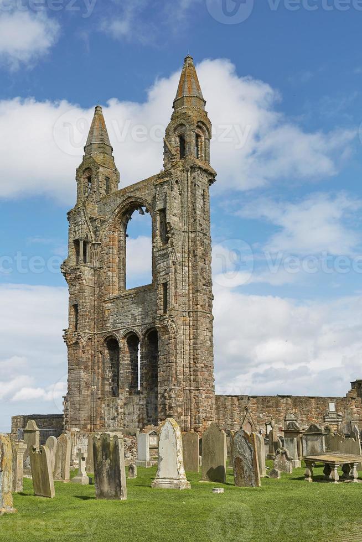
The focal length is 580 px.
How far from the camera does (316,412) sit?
102ft

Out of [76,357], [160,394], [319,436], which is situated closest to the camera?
[319,436]

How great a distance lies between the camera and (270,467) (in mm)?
18844

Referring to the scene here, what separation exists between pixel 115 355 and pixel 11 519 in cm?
2053

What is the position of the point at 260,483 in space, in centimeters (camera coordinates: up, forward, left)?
(-510, 1395, -192)

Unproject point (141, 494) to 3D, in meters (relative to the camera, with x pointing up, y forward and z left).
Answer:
(-4.66, 12.12, 0.81)

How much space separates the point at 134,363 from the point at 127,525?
65.2ft

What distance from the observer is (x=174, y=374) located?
987 inches

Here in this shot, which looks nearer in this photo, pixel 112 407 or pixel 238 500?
pixel 238 500

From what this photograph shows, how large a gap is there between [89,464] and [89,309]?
13.5 metres

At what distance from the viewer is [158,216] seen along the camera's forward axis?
90.3 ft

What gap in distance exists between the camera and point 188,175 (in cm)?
2770

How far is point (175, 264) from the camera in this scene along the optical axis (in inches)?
1030

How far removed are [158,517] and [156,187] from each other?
19915 mm

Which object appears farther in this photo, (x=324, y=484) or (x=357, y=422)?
(x=357, y=422)

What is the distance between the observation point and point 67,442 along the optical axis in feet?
52.9

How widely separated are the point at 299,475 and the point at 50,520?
8.25 meters

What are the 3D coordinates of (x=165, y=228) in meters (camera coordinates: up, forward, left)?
(2.00, 27.48, 0.75)

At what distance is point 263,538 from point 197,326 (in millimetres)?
17659

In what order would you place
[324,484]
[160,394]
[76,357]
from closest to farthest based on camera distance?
[324,484] < [160,394] < [76,357]

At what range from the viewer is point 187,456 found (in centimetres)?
1727

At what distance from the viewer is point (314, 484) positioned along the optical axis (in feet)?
43.8
